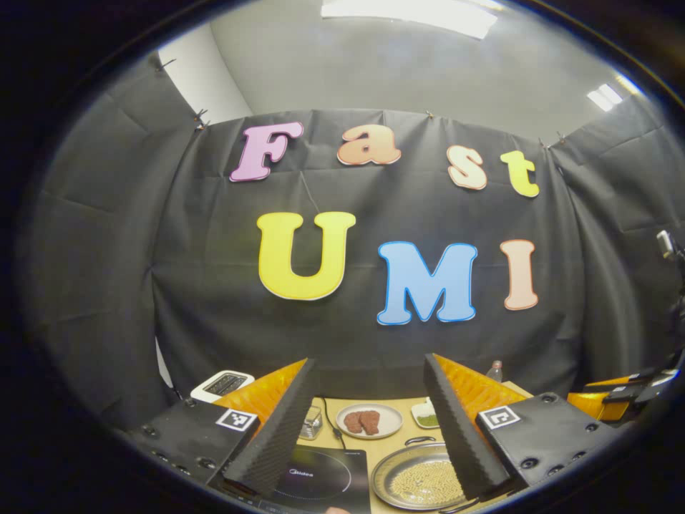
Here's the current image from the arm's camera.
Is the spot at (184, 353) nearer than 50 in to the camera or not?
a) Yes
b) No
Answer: a) Yes
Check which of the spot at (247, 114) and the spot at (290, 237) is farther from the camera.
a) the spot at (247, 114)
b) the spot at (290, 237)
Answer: a) the spot at (247, 114)
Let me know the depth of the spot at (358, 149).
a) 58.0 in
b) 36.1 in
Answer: b) 36.1 in
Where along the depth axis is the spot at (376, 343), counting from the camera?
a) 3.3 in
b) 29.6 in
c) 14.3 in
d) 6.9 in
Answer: b) 29.6 in
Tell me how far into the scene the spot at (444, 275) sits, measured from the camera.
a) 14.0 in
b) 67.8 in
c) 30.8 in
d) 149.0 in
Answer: c) 30.8 in
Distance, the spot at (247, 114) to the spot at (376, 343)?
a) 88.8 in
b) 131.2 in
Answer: b) 131.2 in
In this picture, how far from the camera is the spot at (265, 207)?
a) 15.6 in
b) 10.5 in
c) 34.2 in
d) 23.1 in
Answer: c) 34.2 in
